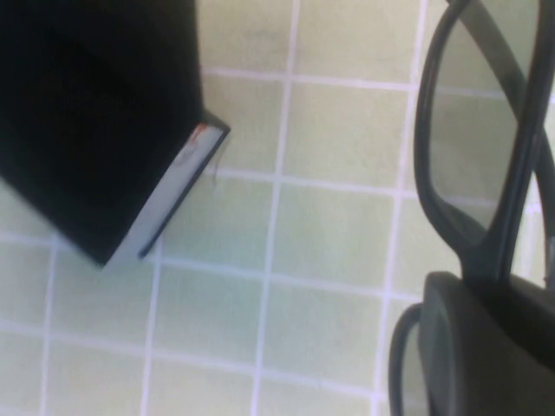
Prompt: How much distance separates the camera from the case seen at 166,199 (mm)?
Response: 212mm

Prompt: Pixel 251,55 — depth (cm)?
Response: 21.9cm

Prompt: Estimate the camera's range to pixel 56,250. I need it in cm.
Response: 23.3cm

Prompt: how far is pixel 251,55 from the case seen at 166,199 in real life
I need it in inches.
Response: 2.8in

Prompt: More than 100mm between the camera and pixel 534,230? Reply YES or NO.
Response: YES

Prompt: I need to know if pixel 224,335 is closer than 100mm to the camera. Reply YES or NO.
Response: NO

